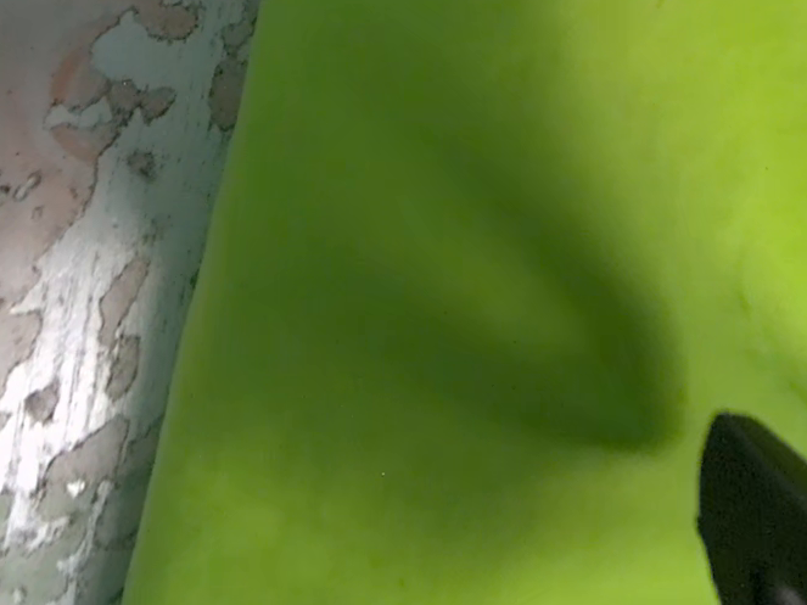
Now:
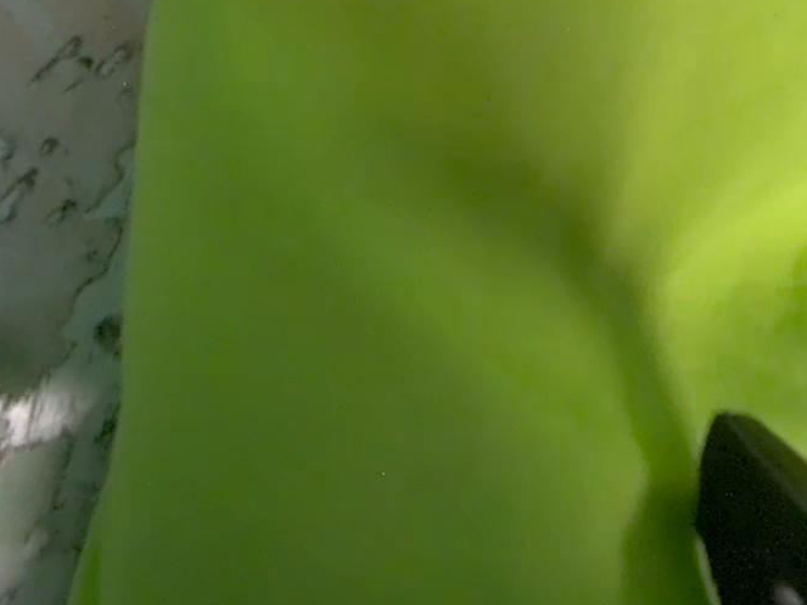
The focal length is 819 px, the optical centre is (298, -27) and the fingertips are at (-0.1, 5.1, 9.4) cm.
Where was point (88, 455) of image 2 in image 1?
[25, 508]
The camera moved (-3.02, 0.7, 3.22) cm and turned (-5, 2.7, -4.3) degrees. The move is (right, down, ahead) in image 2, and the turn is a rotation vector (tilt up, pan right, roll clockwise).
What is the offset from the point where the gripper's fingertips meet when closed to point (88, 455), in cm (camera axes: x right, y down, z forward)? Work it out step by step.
Match in image 1: (25, 508)
Lens distortion: small
With the camera's turn undone = (25, 508) rotated by (5, -2.7, 4.3) degrees = (-39, 397)
Shift in x = -39 - 88 = -127 px
Pixels from centre = -39 - 298 = -337 px
Depth = (focal length * move right - pixels from centre * move ahead) / shift = (819 * (-3.02) - (-337) * 3.22) / (-127) = (-2473.38 - (-1085.14)) / (-127) = -1388.24 / (-127) = 10.9 cm
Right of the camera: about -2.8 cm
Down from the camera: about 6.0 cm
From the fingertips = (right, down, depth) - fingertips = (-2.8, 6.0, 10.9) - (-0.1, 5.1, 9.4) = (-2.7, 0.9, 1.5) cm
Would the fingertips close on that exact spot? maybe
